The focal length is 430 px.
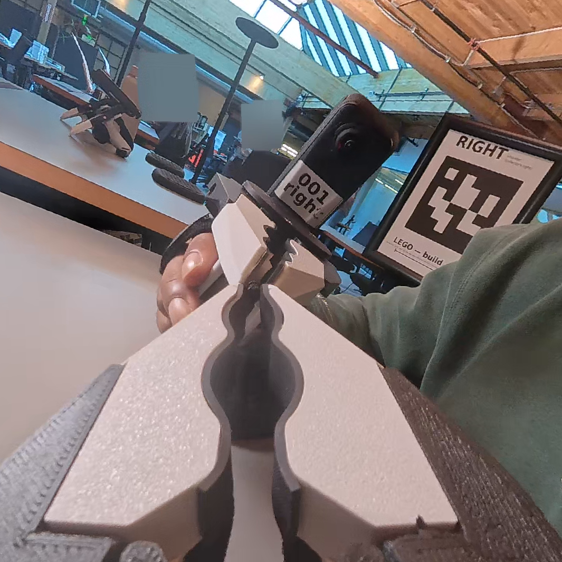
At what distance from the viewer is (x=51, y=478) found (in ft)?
0.214

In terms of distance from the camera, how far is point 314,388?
0.290ft

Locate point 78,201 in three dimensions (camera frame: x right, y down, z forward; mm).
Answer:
(-317, -117, 662)

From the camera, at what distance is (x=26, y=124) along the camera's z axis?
0.830 metres

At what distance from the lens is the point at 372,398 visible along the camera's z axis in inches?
3.42

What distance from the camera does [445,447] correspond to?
7.6cm

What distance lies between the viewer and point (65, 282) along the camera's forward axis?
1.444 feet

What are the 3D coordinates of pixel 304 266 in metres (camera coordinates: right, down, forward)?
(0.010, -0.005, 0.202)

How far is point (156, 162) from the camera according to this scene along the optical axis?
52.86 inches

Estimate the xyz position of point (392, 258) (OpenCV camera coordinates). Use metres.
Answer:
(0.227, -0.036, 0.903)

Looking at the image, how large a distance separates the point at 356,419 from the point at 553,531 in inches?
1.33

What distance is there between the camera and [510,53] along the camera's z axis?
200.84 inches

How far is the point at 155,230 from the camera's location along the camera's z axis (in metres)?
0.685

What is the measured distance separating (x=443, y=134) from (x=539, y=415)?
707mm
